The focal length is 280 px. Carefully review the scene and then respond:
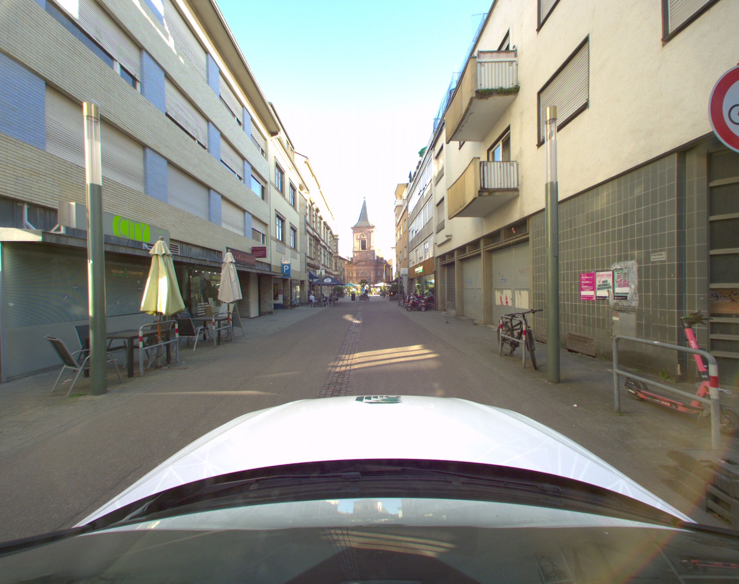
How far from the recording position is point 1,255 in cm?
479

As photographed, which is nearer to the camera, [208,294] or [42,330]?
[42,330]

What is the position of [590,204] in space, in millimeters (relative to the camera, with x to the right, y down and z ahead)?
(4707, -1835, 6026)

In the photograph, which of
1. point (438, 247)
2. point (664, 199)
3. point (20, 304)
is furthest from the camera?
point (438, 247)

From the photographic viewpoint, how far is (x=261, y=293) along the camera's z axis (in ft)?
60.5

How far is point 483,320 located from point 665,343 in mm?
9075

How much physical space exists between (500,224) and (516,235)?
1020 mm

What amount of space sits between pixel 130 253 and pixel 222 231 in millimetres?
6050

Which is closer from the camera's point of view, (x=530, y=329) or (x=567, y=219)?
(x=530, y=329)

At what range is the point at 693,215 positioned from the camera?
14.0ft

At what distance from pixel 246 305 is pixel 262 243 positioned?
4.60m

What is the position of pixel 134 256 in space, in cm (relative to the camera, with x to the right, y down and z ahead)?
(-599, -83, 691)

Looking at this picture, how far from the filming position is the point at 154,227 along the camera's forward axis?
7438mm

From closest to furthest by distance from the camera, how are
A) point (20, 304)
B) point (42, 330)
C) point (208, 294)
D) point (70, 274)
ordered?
point (20, 304) → point (42, 330) → point (70, 274) → point (208, 294)

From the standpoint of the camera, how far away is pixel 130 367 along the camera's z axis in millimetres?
4968

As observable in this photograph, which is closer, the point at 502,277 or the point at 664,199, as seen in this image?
the point at 664,199

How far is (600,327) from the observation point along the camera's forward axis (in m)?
5.83

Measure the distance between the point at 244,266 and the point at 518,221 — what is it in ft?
38.8

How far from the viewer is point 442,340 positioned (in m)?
8.48

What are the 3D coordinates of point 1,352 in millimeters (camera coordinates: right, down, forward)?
(-6626, 1078, 4909)

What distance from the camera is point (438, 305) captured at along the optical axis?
759 inches

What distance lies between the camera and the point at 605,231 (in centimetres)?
566

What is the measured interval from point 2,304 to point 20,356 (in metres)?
0.96
